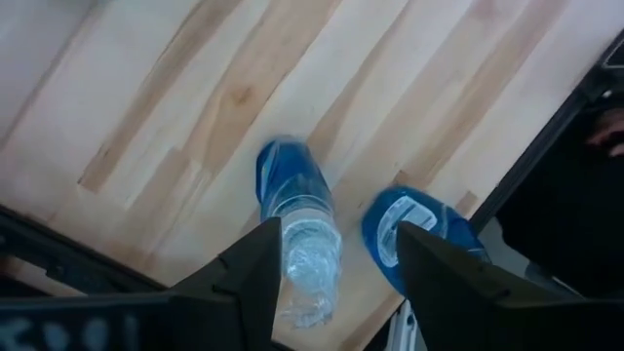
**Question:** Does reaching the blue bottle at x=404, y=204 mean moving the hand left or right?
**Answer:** That's right.

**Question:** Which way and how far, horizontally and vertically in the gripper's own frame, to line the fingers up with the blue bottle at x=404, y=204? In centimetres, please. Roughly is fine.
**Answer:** You'd move 7 cm to the right and 6 cm down.

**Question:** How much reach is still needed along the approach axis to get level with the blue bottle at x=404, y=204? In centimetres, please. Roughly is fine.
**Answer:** Looks like 15 cm.

